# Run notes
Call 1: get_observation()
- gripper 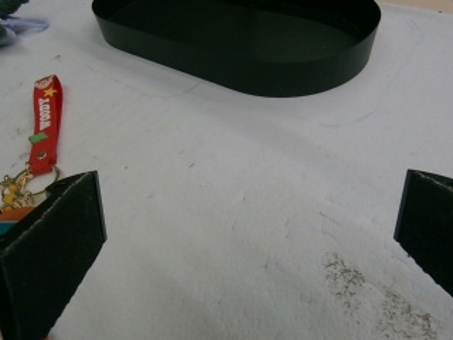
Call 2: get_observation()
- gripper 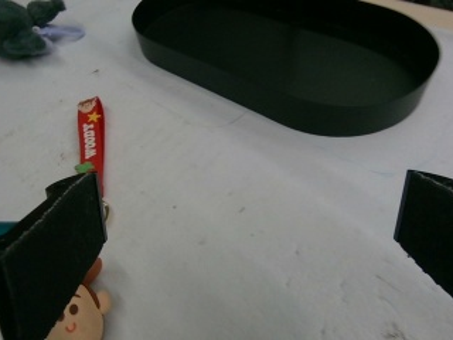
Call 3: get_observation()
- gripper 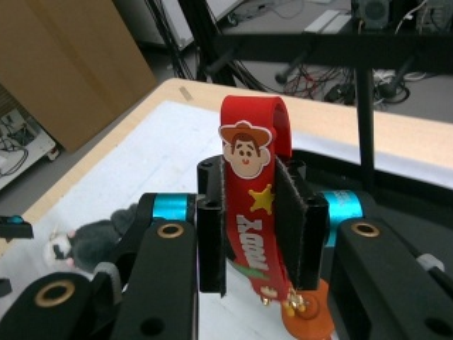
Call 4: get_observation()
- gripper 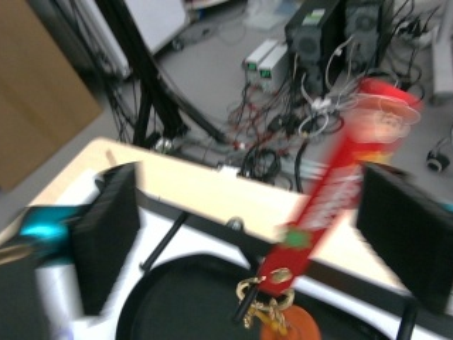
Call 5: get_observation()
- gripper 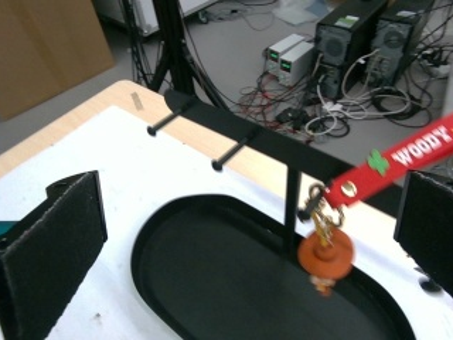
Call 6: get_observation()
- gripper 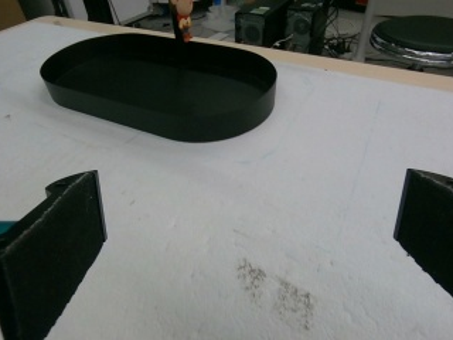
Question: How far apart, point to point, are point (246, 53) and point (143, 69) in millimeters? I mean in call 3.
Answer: 1908 mm.

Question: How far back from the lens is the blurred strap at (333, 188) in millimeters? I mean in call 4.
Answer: 139 mm.

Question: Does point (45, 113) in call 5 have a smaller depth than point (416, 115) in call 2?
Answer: No.

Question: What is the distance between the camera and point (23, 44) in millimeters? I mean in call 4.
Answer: 1522 mm.

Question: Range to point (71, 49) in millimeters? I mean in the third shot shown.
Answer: 1634 mm.

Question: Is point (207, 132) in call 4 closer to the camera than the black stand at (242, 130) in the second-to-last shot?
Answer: No.

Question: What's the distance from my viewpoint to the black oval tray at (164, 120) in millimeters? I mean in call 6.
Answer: 281 mm.

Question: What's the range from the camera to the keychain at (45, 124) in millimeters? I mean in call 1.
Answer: 228 mm.

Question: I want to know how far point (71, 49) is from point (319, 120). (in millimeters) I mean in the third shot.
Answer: 1636 mm.

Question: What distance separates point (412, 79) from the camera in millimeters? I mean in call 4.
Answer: 1381 mm.

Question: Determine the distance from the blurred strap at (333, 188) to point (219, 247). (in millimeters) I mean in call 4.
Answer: 271 mm.

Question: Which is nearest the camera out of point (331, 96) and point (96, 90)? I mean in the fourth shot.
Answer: Point (331, 96).

